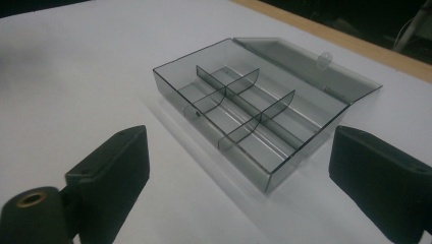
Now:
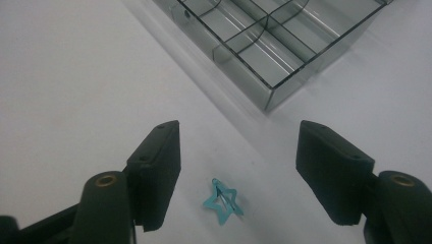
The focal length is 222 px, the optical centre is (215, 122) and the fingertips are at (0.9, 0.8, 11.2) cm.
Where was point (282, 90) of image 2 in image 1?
[279, 174]
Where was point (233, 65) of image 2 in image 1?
[235, 153]
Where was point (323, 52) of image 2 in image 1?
[308, 142]
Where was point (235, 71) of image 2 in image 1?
[237, 158]
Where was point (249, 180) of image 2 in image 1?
out of view
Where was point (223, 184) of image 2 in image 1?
out of view
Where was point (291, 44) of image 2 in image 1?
[282, 134]
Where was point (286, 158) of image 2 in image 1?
[289, 237]
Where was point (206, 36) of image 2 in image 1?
[212, 129]
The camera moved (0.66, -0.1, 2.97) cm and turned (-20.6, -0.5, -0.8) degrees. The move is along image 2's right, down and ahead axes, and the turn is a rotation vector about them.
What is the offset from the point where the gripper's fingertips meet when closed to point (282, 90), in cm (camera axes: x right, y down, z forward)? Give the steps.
Same point in image 1: (279, 174)
Lens distortion: small
Corrected for the turn = (279, 174) rotated by (20.6, 0.5, 0.8) degrees = (280, 94)
Disparity in y = 94 - 90 = 4 px, too small to triangulate
Depth by eye: about 15.3 cm
Right of the camera = (x - centre x) * depth / focal length = (282 - 215) * 15.3 / 222 = 4.6 cm
Down from the camera = (y - centre y) * depth / focal length = (90 - 122) * 15.3 / 222 = -2.2 cm
Offset = (right, down, depth) - fingertips = (4.6, -2.2, 15.3) - (0.9, 0.8, 11.2) = (3.7, -3.0, 4.1) cm
Between the fingers? no
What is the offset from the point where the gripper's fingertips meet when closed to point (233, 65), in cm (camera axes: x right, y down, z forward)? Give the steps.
Same point in image 1: (235, 153)
Lens distortion: small
Corrected for the turn = (235, 153) rotated by (20.6, 0.5, 0.8) degrees = (237, 72)
Disparity in y = 72 - 65 = 7 px, too small to triangulate
Depth by eye: about 16.0 cm
Right of the camera = (x - centre x) * depth / focal length = (233 - 215) * 16.0 / 222 = 1.3 cm
Down from the camera = (y - centre y) * depth / focal length = (65 - 122) * 16.0 / 222 = -4.1 cm
Offset = (right, down, depth) - fingertips = (1.3, -4.1, 16.0) - (0.9, 0.8, 11.2) = (0.4, -4.9, 4.8) cm
Between the fingers? no
